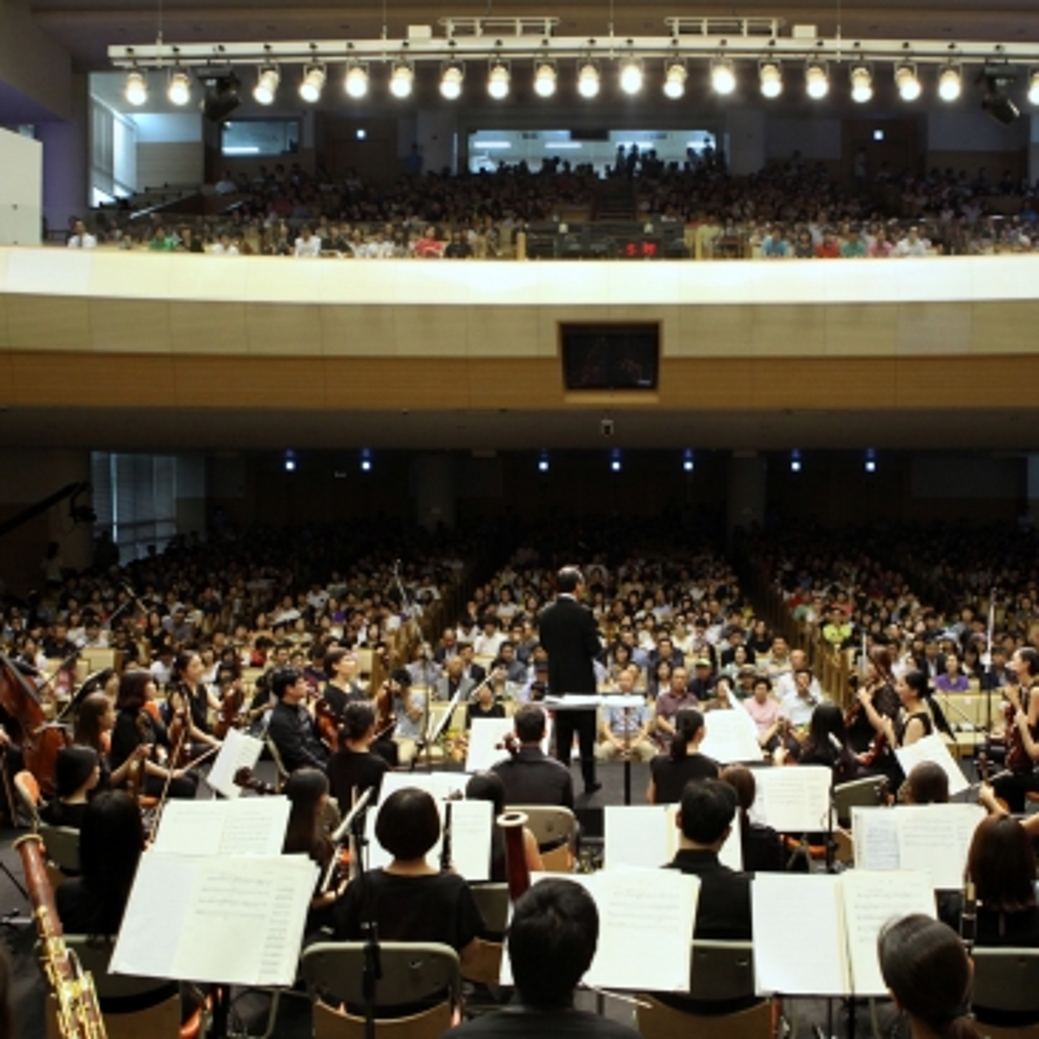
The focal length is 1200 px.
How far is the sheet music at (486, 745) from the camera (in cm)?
736.5
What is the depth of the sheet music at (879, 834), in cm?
485.2
